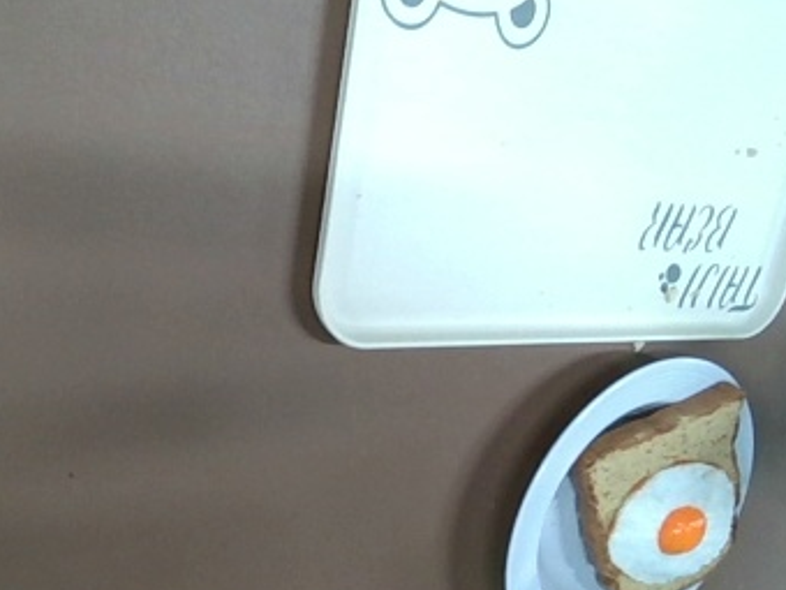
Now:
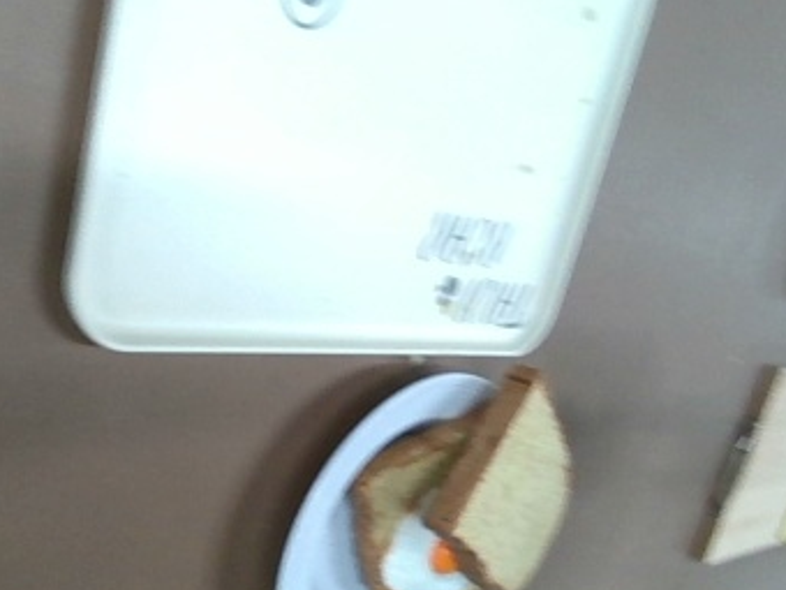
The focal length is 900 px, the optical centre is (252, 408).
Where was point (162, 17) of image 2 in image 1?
[388, 57]
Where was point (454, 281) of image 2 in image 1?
[676, 268]
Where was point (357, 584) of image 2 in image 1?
[585, 562]
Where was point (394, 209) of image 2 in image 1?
[610, 203]
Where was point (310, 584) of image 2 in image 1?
[539, 561]
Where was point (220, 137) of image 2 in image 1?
[443, 154]
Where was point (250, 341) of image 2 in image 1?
[475, 334]
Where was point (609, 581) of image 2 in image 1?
out of view
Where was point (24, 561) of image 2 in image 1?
[281, 532]
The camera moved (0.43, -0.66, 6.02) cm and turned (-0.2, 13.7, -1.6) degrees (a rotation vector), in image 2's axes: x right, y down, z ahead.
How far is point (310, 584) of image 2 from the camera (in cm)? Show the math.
Same point in image 1: (539, 561)
Lens distortion: small
Without the rotation = (539, 561) rotated by (0.2, -13.7, 1.6) degrees = (311, 556)
Parallax in y = 556 - 584 = -28 px
Pixels from centre = 556 - 408 = 148 px
Depth = (focal length × move down - pixels from centre × move ahead) / parallax = (900 × (-0.66) - 148 × 6.02) / (-28) = (-594 - 890.96) / (-28) = -1484.96 / (-28) = 53.0 cm
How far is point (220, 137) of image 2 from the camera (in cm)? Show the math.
Same point in image 1: (443, 154)
Lens distortion: small
Without the rotation = (443, 154) rotated by (0.2, -13.7, 1.6) degrees = (232, 159)
Parallax in y = 159 - 137 = 22 px
Pixels from centre = 159 - 408 = -249 px
Depth = (focal length × move down - pixels from centre × move ahead) / parallax = (900 × (-0.66) - (-249) × 6.02) / 22 = (-594 - (-1498.98)) / 22 = 904.98 / 22 = 41.1 cm
